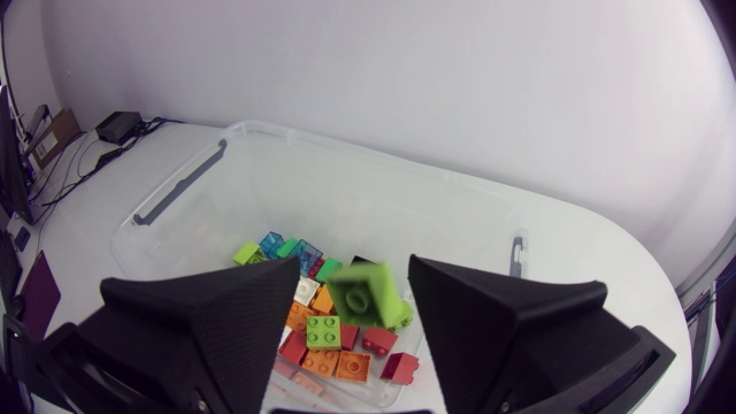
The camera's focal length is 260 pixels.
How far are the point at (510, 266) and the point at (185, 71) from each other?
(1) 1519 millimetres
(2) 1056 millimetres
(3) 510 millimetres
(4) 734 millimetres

(4) 734 millimetres

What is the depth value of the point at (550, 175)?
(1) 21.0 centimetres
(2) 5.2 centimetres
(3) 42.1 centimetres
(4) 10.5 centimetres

(3) 42.1 centimetres

